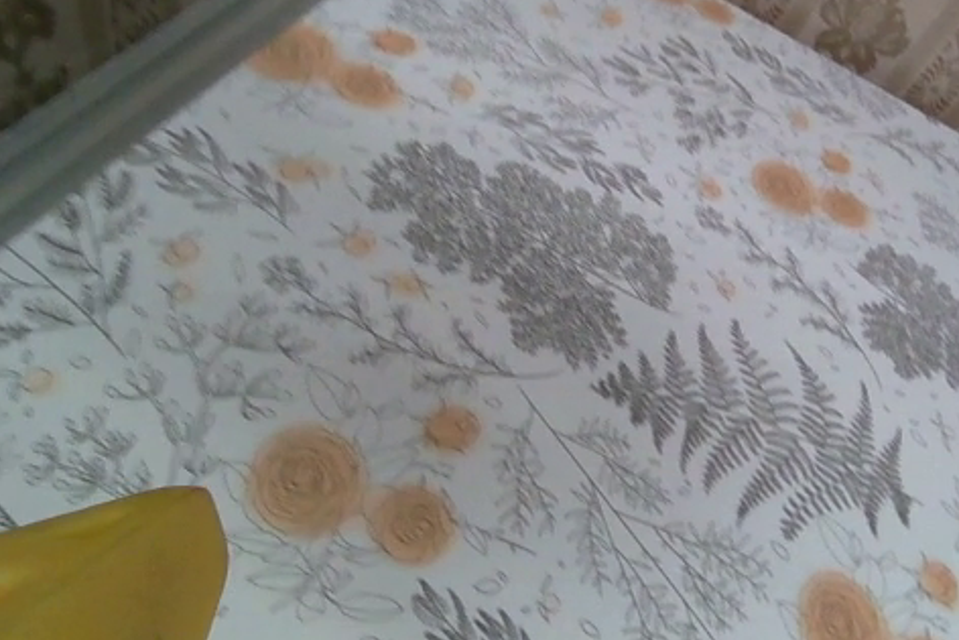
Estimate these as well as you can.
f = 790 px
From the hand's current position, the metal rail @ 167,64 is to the left.
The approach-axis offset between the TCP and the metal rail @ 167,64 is 30.8 centimetres.
